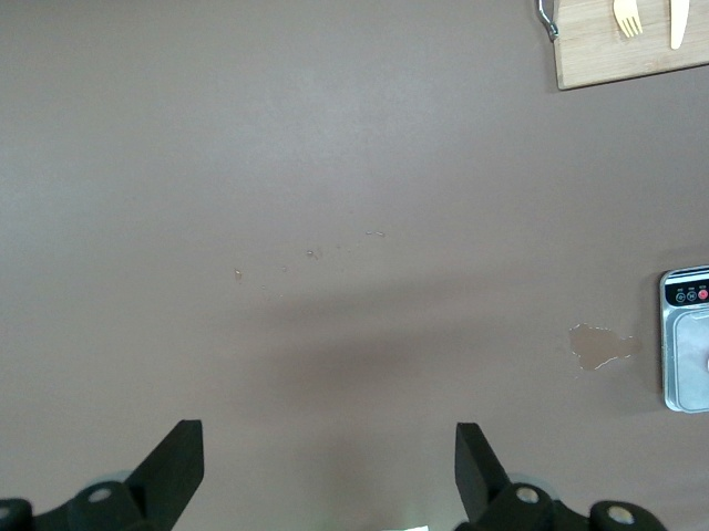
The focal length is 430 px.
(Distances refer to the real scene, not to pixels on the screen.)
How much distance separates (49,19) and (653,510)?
3.511ft

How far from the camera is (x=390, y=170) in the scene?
55.7cm

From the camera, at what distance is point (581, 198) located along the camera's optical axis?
0.560m

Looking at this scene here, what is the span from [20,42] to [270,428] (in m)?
0.601

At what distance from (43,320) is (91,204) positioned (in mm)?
184

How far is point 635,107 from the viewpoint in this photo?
1.767ft

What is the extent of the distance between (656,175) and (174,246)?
64.4cm

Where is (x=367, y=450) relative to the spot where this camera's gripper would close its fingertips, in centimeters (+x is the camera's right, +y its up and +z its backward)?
(2.4, -20.4, -46.5)

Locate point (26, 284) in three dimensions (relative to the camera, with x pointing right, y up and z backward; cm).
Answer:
(-46.1, -2.0, -59.1)

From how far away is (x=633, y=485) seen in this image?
2.079ft

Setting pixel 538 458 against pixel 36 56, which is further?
pixel 538 458

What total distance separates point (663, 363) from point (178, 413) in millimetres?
685

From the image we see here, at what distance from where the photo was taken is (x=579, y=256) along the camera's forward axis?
57.4 centimetres

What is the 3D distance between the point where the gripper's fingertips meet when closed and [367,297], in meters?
0.425

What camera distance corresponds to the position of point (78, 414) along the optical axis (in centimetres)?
62.6

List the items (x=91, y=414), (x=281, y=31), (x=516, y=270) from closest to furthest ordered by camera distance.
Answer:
(x=281, y=31), (x=516, y=270), (x=91, y=414)

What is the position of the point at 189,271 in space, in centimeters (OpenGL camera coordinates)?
(-22.9, -0.2, -58.5)

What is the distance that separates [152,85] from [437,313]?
476mm

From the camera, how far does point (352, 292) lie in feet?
1.927

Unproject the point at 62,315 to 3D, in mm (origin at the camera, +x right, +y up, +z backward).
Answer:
(-416, -64, -599)

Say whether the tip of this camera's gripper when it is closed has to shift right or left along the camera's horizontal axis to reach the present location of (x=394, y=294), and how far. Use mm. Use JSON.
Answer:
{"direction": "right", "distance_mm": 61}

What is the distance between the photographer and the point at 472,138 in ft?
1.799

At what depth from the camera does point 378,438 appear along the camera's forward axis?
62.6 cm

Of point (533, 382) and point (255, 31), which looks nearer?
point (255, 31)

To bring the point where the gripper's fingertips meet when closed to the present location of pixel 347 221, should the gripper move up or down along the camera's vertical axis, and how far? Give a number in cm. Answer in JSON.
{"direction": "up", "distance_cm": 12.7}

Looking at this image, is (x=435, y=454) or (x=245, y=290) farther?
(x=435, y=454)

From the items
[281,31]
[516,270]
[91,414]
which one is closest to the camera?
[281,31]
